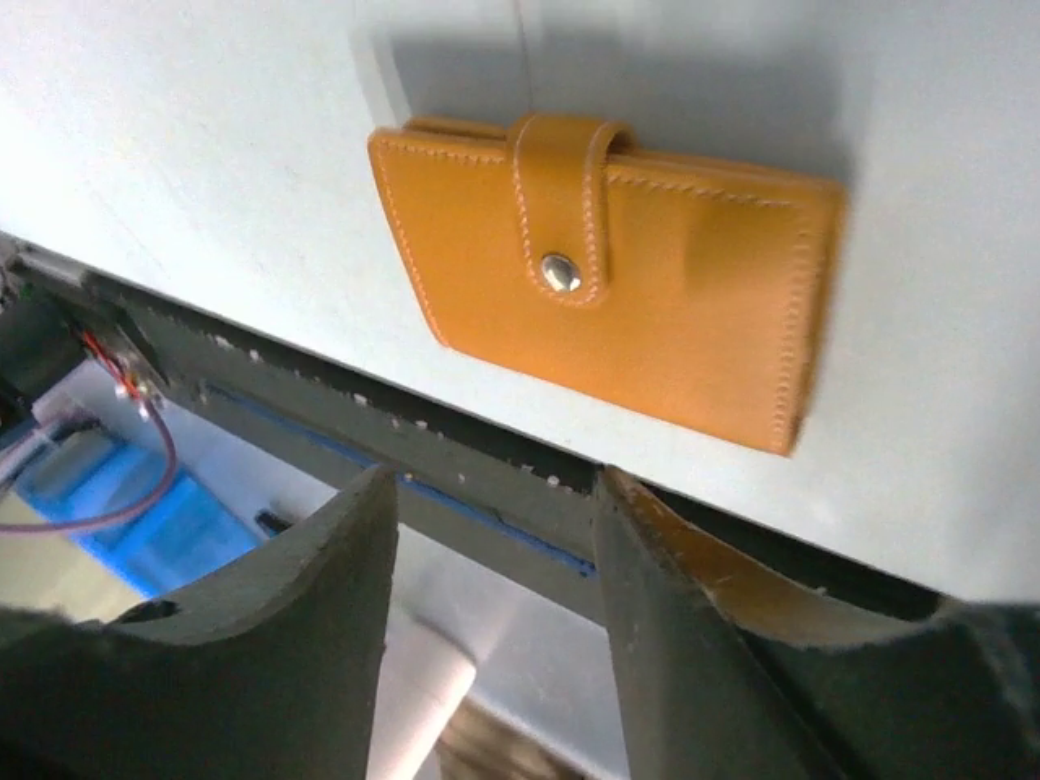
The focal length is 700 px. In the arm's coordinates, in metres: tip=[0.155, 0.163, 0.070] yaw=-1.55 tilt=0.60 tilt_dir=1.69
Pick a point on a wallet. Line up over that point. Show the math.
Wallet: at (618, 267)
Where the gripper would land: (596, 343)
Gap right in the picture ≈ 0.002 m
Gap up in the picture ≈ 0.026 m
Picture right, in the arm's axes = (cos(yaw), sin(yaw)) = (cos(-1.55), sin(-1.55)) = (0.021, -1.000)
Picture up, in the arm's axes = (-sin(yaw), cos(yaw)) = (1.000, 0.021)
Move = gap right × picture right + gap up × picture up = 0.002 × (0.021, -1.000) + 0.026 × (1.000, 0.021) = (0.026, -0.001) m
Target = tip + move = (0.155, 0.163) + (0.026, -0.001) = (0.181, 0.162) m
Length of the move = √(0.026² + (-0.001)²) = 0.026 m
Lined up before the move (within 0.02 m)? 0.026 ≥ 0.02, so no
